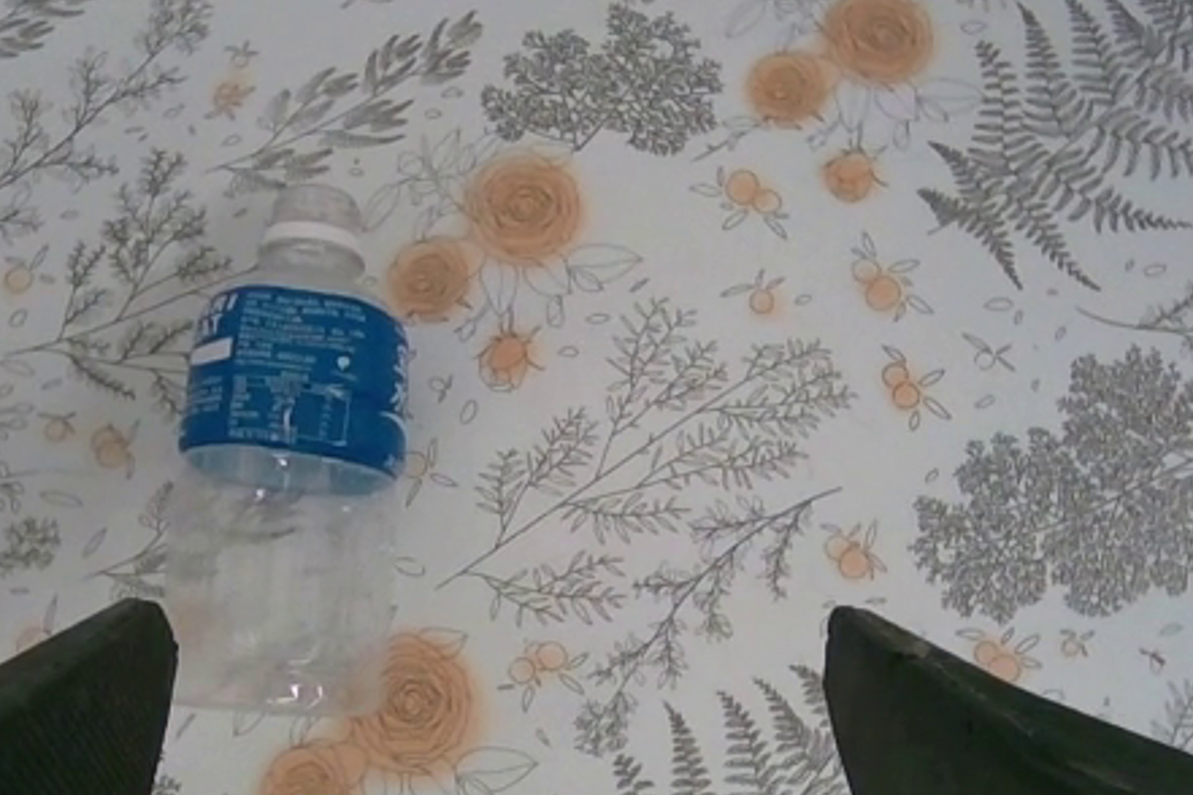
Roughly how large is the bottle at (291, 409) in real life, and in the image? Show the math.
True span ≈ 16.6 cm
Endpoints: (267, 710), (310, 184)
Apparent span = √((310 - 267)² + (710 - 184)²) = 528 px
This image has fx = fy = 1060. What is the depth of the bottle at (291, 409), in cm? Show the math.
Depth = focal length × true span / apparent span = 1060 × 16.6 / 528 = 33.3 cm
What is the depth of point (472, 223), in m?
0.367
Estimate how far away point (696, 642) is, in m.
0.347
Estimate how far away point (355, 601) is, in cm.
34.4
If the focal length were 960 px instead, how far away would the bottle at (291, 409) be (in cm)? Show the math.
Depth = focal length × true span / apparent span = 960 × 16.6 / 528 = 30.2 cm
